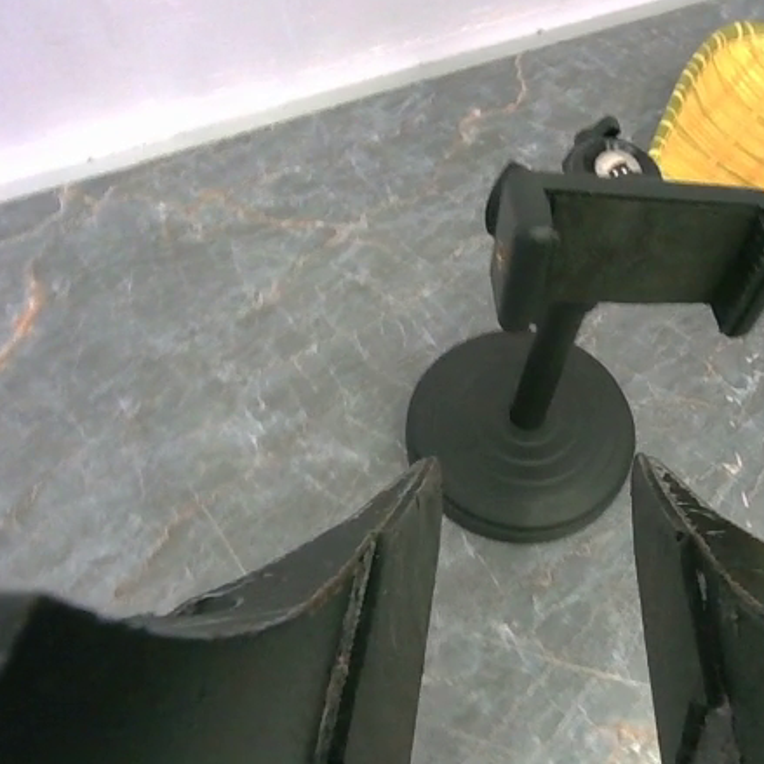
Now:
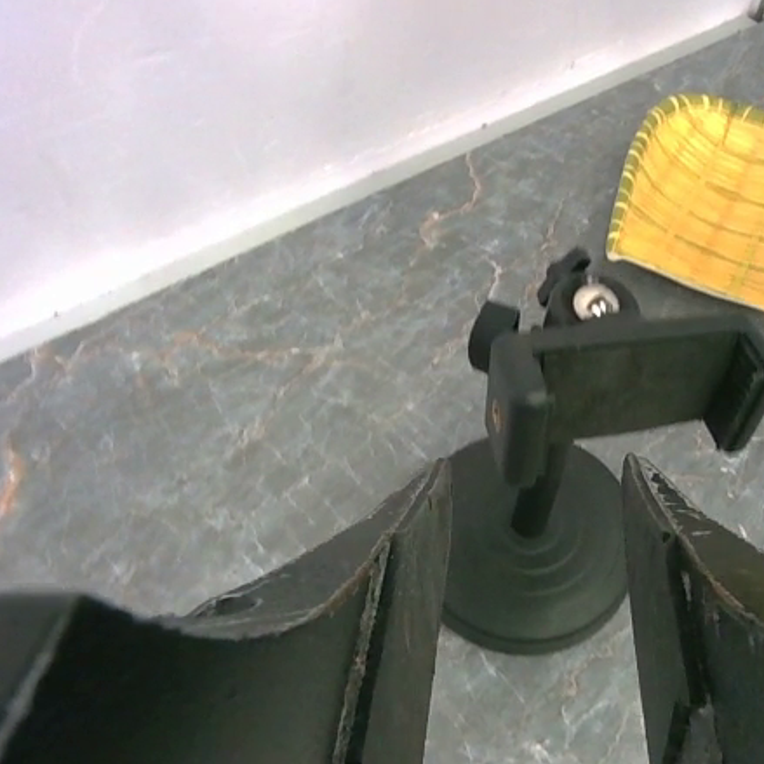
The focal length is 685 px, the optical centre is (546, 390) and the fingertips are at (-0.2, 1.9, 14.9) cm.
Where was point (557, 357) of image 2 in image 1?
[568, 200]
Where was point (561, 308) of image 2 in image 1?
[582, 170]
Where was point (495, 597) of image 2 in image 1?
[481, 481]
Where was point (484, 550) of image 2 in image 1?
[478, 436]
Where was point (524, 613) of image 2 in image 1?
[508, 500]
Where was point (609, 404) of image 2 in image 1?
[617, 265]
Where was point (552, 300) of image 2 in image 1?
[574, 161]
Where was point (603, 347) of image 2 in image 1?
[615, 197]
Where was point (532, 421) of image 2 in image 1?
[534, 257]
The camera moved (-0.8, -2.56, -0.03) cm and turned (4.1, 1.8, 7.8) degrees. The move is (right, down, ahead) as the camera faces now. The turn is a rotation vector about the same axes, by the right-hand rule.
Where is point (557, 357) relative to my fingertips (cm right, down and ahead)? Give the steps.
Match in image 1: (568, 200)
Lens distortion: small
Without the rotation = (568, 200) rotated by (-4.1, -1.8, -7.8) degrees = (524, 252)
Shift in y = 252 - 357 = -105 px
Pixels from centre = 252 - 390 = -138 px
Depth = (focal length * move down - pixels from centre * move ahead) / shift = (685 * (-2.56) - (-138) * (-0.03)) / (-105) = (-1753.6 - 4.14) / (-105) = -1757.74 / (-105) = 16.7 cm
Right of the camera = (x - centre x) * depth / focal length = (557 - 546) * 16.7 / 685 = 0.3 cm
Down from the camera = (y - centre y) * depth / focal length = (357 - 390) * 16.7 / 685 = -0.8 cm
From the fingertips = (right, down, depth) - fingertips = (0.3, -0.8, 16.7) - (-0.2, 1.9, 14.9) = (0.5, -2.7, 1.8) cm
Is that point where the fingertips would close? no
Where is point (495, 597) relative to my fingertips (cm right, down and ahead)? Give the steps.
Match in image 1: (481, 481)
Lens distortion: small
Without the rotation = (481, 481) rotated by (-4.1, -1.8, -7.8) degrees = (475, 541)
Shift in y = 541 - 597 = -56 px
Pixels from centre = 541 - 390 = 151 px
Depth = (focal length * move down - pixels from centre * move ahead) / shift = (685 * (-2.56) - 151 * (-0.03)) / (-56) = (-1753.6 - (-4.53)) / (-56) = -1749.07 / (-56) = 31.2 cm
Right of the camera = (x - centre x) * depth / focal length = (495 - 546) * 31.2 / 685 = -2.3 cm
Down from the camera = (y - centre y) * depth / focal length = (597 - 390) * 31.2 / 685 = 9.4 cm
From the fingertips = (right, down, depth) - fingertips = (-2.3, 9.4, 31.2) - (-0.2, 1.9, 14.9) = (-2.1, 7.5, 16.3) cm
Is that point where the fingertips would close? no
